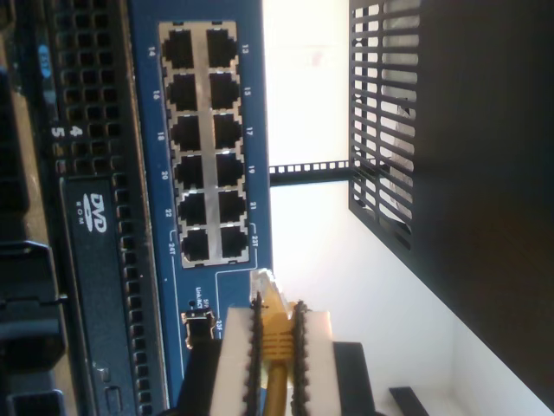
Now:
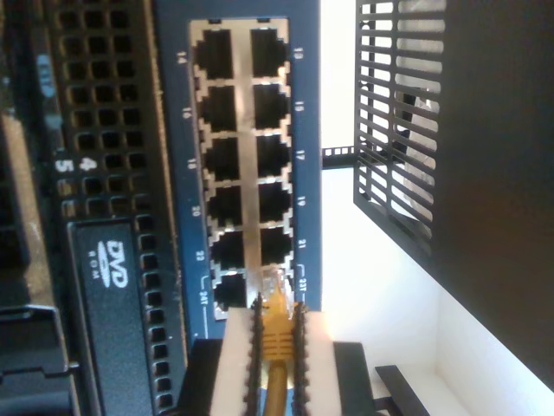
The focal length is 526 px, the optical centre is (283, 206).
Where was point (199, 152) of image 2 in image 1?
[167, 127]
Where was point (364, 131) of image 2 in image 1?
[359, 141]
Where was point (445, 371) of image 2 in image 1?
[459, 394]
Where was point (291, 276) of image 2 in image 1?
[245, 233]
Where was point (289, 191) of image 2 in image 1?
[242, 160]
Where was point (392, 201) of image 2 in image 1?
[380, 204]
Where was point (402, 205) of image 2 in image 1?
[390, 209]
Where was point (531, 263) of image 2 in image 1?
[491, 252]
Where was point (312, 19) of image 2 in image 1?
[255, 22]
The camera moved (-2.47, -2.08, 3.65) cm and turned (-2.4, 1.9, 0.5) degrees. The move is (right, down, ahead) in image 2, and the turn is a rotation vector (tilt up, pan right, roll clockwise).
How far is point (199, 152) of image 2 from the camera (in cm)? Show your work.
In image 1: (167, 127)
Lens distortion: small
With the camera's turn undone = (167, 127) rotated by (2.4, -1.9, -0.5) degrees = (147, 105)
Parallax in x = 147 - 199 = -52 px
Pixels from centre = 147 - 283 = -136 px
Depth = (focal length · move right - pixels from centre · move ahead) / parallax = (526 · (-2.47) - (-136) · 3.65) / (-52) = (-1299.22 - (-496.4)) / (-52) = -802.82 / (-52) = 15.4 cm
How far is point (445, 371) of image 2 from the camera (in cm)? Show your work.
In image 1: (459, 394)
Lens distortion: small
With the camera's turn undone = (459, 394) rotated by (2.4, -1.9, -0.5) degrees = (439, 366)
Parallax in x = 439 - 445 = -6 px, too small to triangulate
Depth ≈ 337.5 cm
